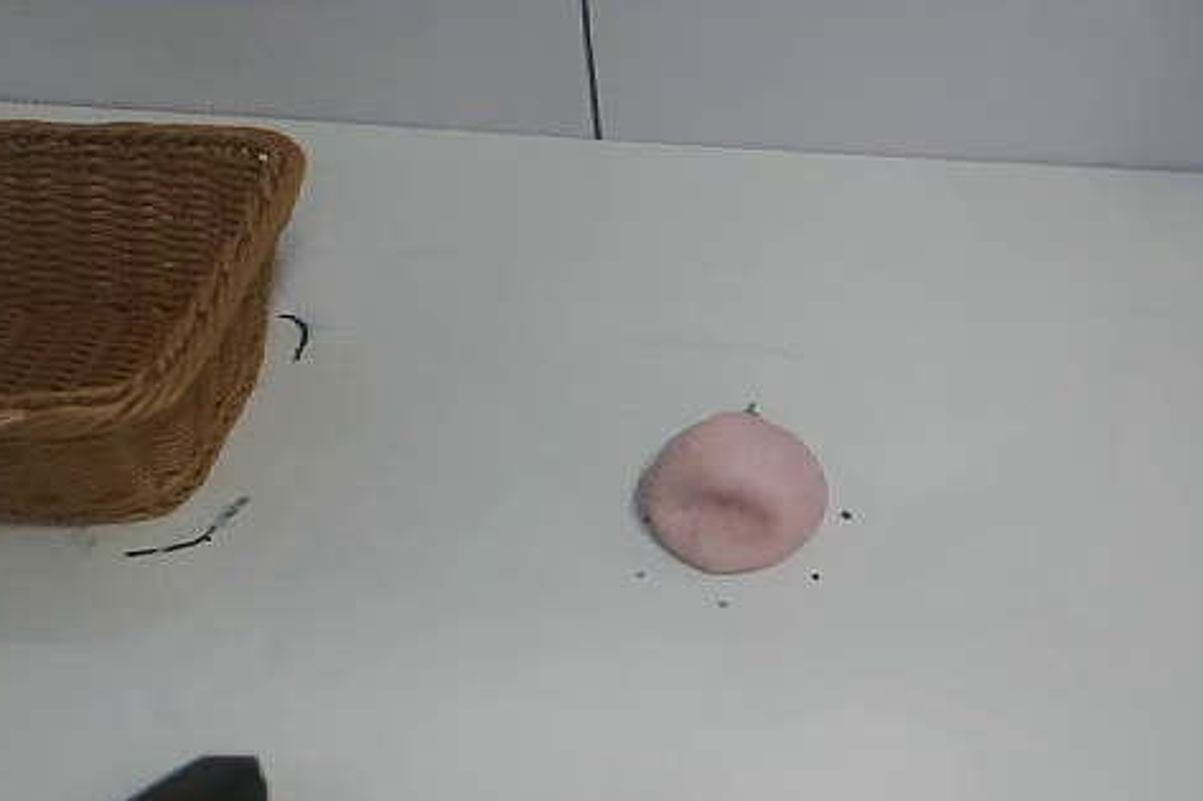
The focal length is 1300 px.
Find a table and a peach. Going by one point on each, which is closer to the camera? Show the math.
Table: pixel (1074, 446), depth ≈ 53.4 cm
Peach: pixel (736, 494), depth ≈ 46.5 cm
Compare the depths: 46.5 < 53.4
Closer to the camera: peach
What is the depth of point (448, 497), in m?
0.501
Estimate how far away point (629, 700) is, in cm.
43.5
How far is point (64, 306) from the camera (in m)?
0.567
